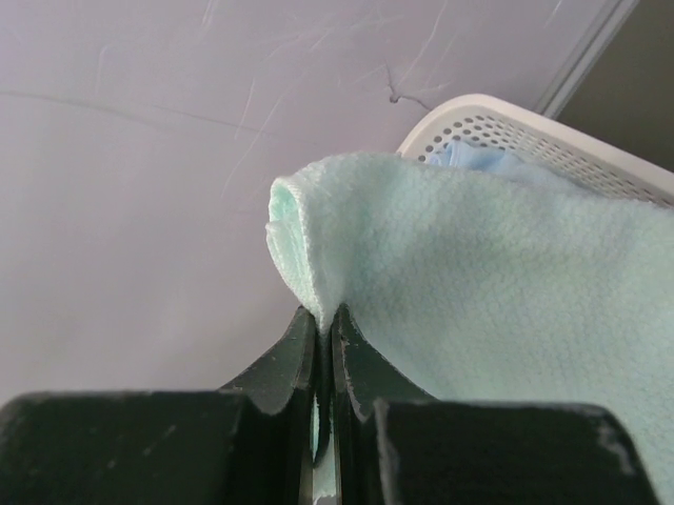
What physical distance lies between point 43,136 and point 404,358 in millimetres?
309

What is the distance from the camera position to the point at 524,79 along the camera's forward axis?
0.419m

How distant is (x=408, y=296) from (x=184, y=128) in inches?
10.35

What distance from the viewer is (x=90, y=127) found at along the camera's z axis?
1.011 feet

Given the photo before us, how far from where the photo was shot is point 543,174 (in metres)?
0.338

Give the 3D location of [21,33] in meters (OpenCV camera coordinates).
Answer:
(-0.203, -0.144, 0.263)

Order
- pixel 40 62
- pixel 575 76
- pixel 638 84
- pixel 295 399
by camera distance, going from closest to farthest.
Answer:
pixel 295 399 < pixel 40 62 < pixel 638 84 < pixel 575 76

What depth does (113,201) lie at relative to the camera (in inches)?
13.60

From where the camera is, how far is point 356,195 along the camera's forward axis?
14.2 cm

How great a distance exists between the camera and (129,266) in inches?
15.14

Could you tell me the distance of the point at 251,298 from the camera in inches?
18.15

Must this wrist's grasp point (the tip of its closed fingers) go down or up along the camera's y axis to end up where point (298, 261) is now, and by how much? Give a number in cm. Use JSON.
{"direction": "up", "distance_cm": 1.8}

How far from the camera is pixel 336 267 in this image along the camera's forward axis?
13.6cm

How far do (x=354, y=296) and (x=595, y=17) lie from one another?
1.404 feet

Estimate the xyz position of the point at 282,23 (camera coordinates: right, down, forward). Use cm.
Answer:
(-4.2, -17.8, 31.4)

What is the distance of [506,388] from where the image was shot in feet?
0.533

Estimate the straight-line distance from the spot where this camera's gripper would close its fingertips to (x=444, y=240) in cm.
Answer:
5.2

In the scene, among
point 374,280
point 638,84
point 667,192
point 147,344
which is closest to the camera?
point 374,280

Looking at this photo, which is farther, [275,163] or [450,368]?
[275,163]

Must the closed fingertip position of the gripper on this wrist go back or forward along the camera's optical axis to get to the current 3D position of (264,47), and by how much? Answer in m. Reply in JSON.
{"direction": "forward", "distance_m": 0.170}

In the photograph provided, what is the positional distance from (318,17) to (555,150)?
0.206m

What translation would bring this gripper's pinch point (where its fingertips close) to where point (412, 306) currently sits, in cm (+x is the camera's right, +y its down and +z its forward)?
(3.2, -0.1, 0.4)

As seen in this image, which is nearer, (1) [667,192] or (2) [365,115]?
(1) [667,192]

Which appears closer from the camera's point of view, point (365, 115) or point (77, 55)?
point (77, 55)

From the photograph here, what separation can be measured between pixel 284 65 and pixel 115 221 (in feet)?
0.645

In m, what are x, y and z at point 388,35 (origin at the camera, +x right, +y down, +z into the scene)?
(0.043, -0.187, 0.347)

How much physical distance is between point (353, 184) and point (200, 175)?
25.7 centimetres
